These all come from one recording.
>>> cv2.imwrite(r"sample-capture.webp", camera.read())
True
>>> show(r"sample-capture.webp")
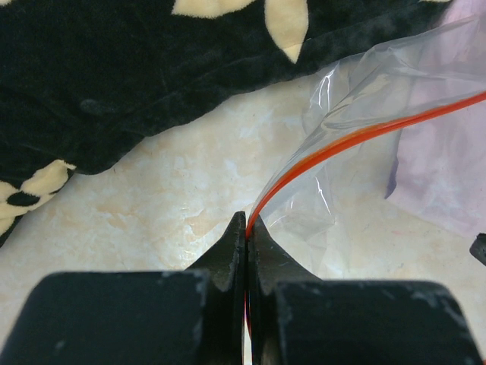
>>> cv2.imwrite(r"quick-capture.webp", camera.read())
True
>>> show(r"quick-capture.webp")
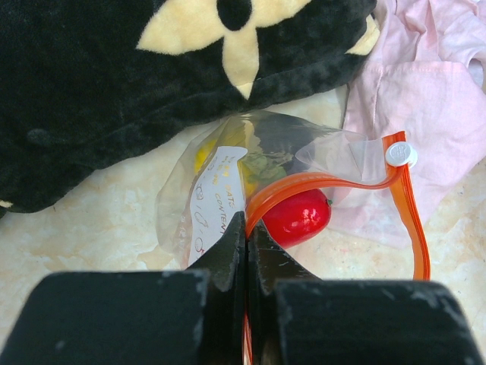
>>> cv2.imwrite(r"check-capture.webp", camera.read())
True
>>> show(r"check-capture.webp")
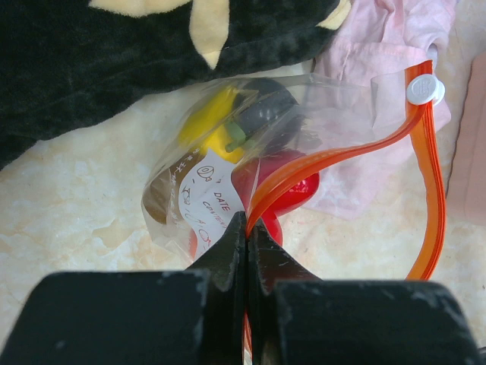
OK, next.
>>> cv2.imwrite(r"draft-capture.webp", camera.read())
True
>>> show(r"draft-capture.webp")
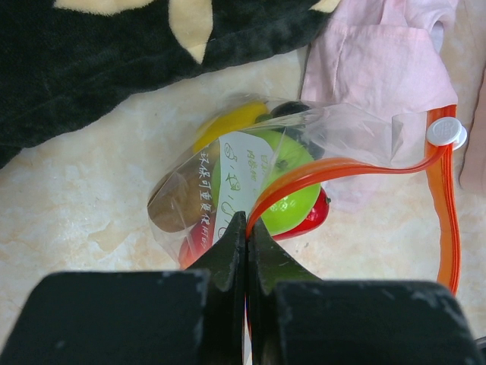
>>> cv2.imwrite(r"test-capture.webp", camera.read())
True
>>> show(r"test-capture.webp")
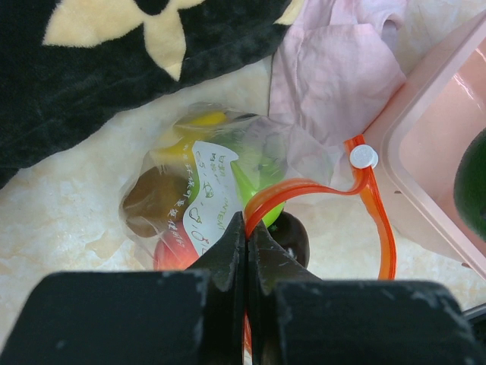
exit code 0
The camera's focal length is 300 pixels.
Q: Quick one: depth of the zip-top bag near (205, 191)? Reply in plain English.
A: In this image, the depth of the zip-top bag near (205, 191) is roughly 20.2 cm.
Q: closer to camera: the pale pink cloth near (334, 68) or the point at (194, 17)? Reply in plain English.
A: Between the point at (194, 17) and the pale pink cloth near (334, 68), the nearer to the camera turns out to be the point at (194, 17).
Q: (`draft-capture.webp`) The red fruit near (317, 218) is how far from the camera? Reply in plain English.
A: The distance from the camera to the red fruit near (317, 218) is 26.3 cm.
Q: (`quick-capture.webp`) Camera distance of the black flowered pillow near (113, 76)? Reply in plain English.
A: The range from the camera to the black flowered pillow near (113, 76) is 23.7 cm.
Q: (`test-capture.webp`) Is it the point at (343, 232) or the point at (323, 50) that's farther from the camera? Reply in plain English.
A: Between the point at (343, 232) and the point at (323, 50), the greater distance from the camera belongs to the point at (343, 232).
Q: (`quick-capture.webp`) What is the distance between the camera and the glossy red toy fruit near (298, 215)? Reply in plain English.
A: The estimated depth of the glossy red toy fruit near (298, 215) from the camera is 27.4 cm.
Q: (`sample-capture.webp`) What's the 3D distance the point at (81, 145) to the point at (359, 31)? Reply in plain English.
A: The actual distance between the point at (81, 145) and the point at (359, 31) is close to 29.0 cm.
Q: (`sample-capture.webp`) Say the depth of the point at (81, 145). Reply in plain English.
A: The camera sees the point at (81, 145) at a depth of 29.3 cm.
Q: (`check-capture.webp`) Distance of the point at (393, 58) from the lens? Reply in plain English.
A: The camera depth at the point at (393, 58) is 31.2 cm.
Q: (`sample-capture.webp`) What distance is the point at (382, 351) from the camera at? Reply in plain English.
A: The point at (382, 351) appears at a camera distance of 2.9 cm.
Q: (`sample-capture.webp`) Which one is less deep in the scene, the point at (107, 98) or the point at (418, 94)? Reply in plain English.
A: Measured from the camera, the closer of the point at (107, 98) and the point at (418, 94) is the point at (107, 98).
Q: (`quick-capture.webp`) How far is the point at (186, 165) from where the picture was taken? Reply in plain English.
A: The distance from the camera to the point at (186, 165) is 35.0 cm.
